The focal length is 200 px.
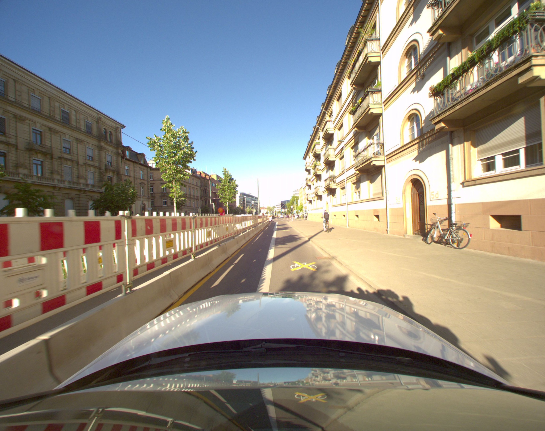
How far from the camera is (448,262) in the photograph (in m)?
5.37

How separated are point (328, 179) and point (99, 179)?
118 feet

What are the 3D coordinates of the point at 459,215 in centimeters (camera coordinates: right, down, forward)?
(667, 3, 741)

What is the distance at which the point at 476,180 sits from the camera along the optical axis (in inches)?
263

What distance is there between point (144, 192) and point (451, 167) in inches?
1988

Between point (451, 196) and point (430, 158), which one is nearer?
point (451, 196)

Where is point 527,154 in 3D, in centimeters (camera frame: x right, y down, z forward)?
(722, -170, 587)

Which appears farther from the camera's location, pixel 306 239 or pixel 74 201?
pixel 74 201

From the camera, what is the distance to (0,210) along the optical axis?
21.4 meters

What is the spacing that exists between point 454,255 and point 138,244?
812cm

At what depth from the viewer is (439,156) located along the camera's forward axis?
8.23m

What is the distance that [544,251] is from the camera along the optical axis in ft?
16.6

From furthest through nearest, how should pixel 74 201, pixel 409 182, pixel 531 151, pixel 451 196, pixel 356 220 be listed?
pixel 74 201 → pixel 356 220 → pixel 409 182 → pixel 451 196 → pixel 531 151

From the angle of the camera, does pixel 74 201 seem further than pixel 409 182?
Yes

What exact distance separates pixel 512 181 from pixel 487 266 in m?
2.77

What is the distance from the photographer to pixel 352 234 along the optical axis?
43.5 feet

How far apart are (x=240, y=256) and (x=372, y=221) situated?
10659 millimetres

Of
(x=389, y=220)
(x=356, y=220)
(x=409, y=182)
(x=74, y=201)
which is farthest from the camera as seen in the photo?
(x=74, y=201)

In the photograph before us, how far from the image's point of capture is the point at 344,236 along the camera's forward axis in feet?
39.8

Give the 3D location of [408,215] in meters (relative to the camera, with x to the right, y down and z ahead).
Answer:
(6.85, 0.05, 10.61)

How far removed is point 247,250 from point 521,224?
8856mm

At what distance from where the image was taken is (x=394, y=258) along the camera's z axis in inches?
245

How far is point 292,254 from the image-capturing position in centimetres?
806
